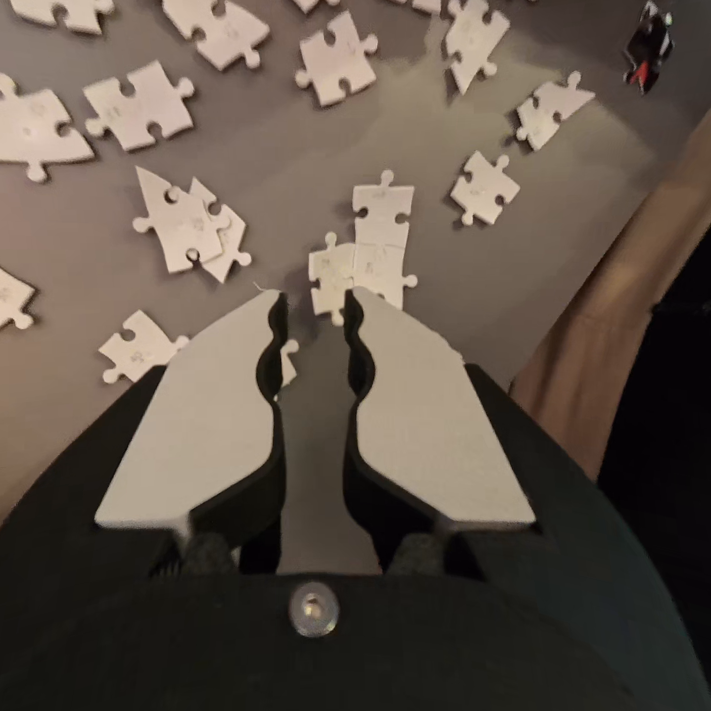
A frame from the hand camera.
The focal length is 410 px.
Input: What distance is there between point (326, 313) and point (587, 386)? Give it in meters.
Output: 0.191 m or so.
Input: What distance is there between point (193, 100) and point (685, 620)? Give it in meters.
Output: 0.349 m or so.
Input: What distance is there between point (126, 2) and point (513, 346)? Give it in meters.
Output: 0.233 m or so.
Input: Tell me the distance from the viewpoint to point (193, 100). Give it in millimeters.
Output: Point (193, 100) sits about 149 mm away.
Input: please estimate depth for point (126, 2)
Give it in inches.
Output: I'd estimate 5.2 in.
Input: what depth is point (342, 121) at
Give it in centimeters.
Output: Looks like 17.1 cm.
